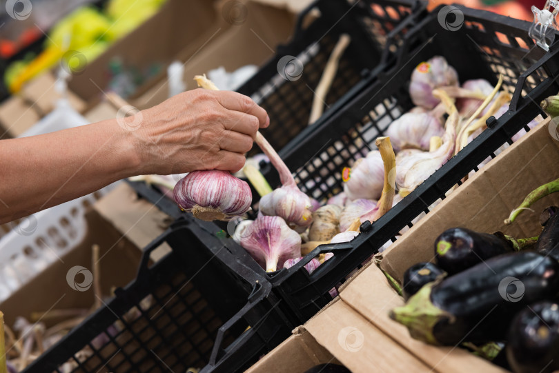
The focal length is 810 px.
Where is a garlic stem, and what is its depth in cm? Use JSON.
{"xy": [259, 140], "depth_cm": 76.2}
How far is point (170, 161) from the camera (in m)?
0.715
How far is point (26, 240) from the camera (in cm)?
103.4
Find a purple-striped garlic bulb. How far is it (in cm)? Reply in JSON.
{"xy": [285, 194], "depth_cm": 75.0}
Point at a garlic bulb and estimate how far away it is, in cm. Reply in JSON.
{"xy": [426, 160], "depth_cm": 73.5}
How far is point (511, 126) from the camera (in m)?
0.666
